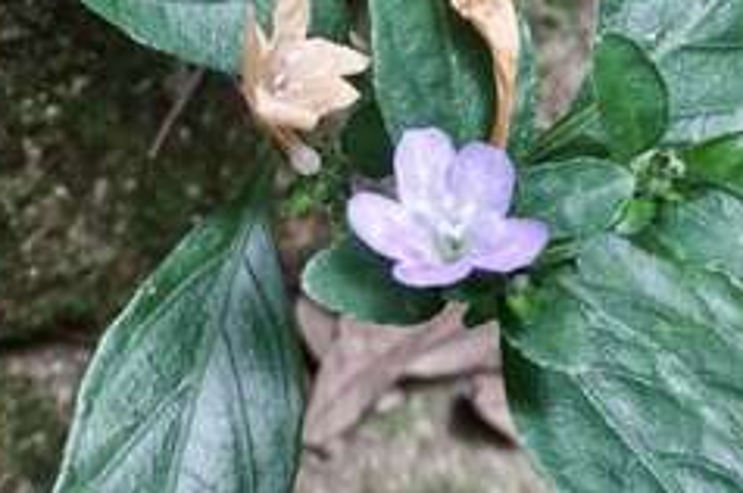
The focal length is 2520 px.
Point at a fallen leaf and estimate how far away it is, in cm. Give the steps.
Position in the image: (388, 366)
Edges: (307, 407), (494, 326)
Span in the image = √((494 - 307)² + (407 - 326)²) = 204 px
Actual span ≈ 3.3 cm
Distance from the camera = focal length · actual span / span in the image = 2520 · 3.3 / 204 = 40.8 cm
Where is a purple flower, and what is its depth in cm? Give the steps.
Position in the image: (447, 213)
Edges: (354, 198), (547, 232)
Span in the image = √((547 - 354)² + (232 - 198)²) = 196 px
Actual span ≈ 2.4 cm
Distance from the camera = focal length · actual span / span in the image = 2520 · 2.4 / 196 = 30.9 cm
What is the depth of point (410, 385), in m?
0.41
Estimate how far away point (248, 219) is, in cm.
34.8
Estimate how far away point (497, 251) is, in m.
0.30
